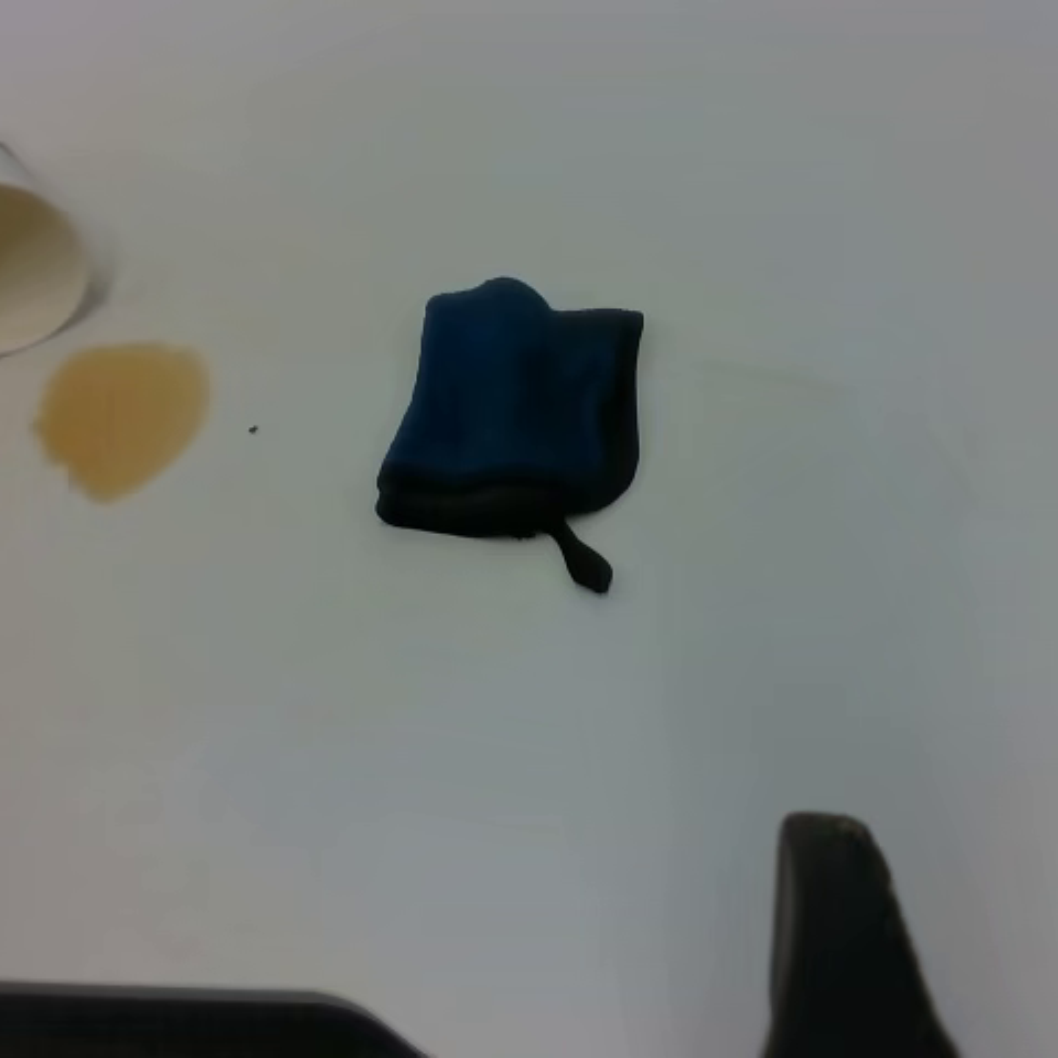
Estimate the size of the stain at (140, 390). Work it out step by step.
Real span: about 7.6 cm
Opposite edges: (65, 465), (182, 349)
Span in the image = sqrt((182 - 65)^2 + (465 - 349)^2) = 165 px
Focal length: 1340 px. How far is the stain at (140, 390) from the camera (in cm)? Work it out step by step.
Depth = focal length * real span / span in the image = 1340 * 7.6 / 165 = 61.7 cm
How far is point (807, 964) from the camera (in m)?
0.096
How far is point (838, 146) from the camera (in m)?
0.659
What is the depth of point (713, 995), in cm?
44.6
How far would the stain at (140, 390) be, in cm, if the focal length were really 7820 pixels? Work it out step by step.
Depth = focal length * real span / span in the image = 7820 * 7.6 / 165 = 360.2 cm
